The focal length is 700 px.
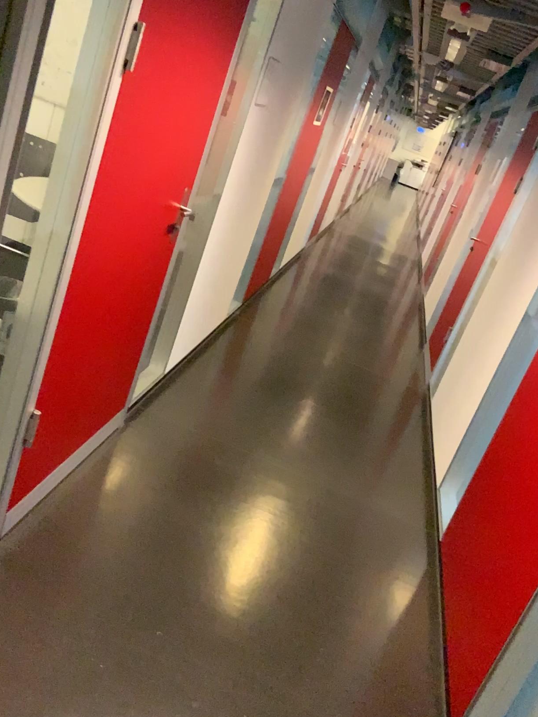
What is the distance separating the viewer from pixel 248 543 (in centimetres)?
270

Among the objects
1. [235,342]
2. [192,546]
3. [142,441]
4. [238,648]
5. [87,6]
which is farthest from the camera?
[235,342]

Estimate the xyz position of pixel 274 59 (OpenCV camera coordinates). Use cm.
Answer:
(3, -146, 336)

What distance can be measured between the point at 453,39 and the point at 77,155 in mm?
3156

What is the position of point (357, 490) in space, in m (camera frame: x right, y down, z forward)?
(0.42, 0.63, 3.38)

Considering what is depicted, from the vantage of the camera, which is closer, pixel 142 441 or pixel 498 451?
pixel 498 451

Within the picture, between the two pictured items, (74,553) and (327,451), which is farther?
(327,451)

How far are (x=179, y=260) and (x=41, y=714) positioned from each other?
6.56 feet

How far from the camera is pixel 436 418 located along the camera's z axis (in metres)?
4.09

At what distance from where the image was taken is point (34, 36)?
110 cm

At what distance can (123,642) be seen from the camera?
2.06 meters

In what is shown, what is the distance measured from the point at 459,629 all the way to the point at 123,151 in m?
1.82

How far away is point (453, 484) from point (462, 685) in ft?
3.53

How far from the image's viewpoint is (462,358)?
13.3 feet

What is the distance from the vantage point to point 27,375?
6.62ft

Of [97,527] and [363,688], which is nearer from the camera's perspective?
[363,688]

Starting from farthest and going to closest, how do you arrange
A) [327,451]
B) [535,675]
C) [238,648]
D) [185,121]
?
[327,451]
[185,121]
[238,648]
[535,675]

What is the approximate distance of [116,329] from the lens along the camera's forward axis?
105 inches

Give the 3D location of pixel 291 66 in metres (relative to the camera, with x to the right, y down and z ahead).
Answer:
(0.12, -1.57, 3.69)

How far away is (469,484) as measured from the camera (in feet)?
9.12

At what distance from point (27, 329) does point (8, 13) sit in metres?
0.99

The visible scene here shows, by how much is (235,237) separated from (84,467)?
1881 mm

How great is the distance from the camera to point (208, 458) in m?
3.18
